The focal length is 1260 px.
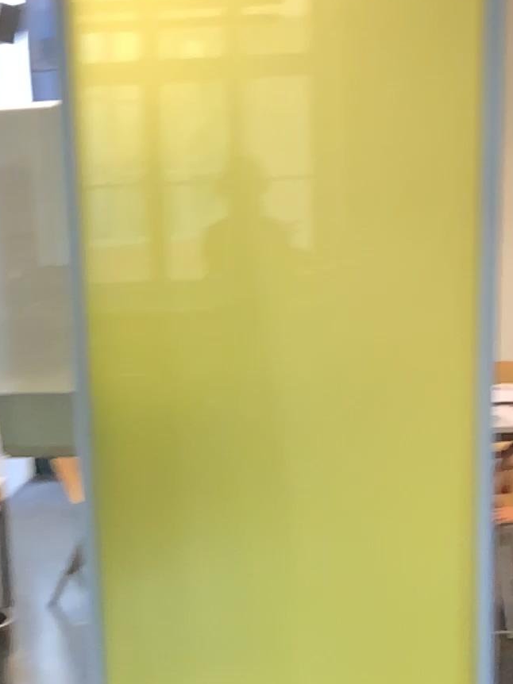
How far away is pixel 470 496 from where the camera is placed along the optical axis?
3197mm

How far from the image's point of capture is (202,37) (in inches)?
123

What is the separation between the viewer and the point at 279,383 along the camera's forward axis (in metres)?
3.23

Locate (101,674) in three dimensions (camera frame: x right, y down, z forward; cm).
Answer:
(-41, 89, 331)

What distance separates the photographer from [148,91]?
3.15m

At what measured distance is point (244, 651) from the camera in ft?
10.9

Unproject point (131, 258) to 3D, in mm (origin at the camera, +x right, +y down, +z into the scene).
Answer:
(-315, -209, 3194)

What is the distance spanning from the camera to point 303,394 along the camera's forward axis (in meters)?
3.23

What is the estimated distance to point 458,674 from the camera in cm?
328

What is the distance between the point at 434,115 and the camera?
314cm

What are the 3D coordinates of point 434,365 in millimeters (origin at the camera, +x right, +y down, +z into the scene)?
(446, 60, 3205)

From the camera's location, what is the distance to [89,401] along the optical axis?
127 inches

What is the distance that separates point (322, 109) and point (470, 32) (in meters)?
0.39
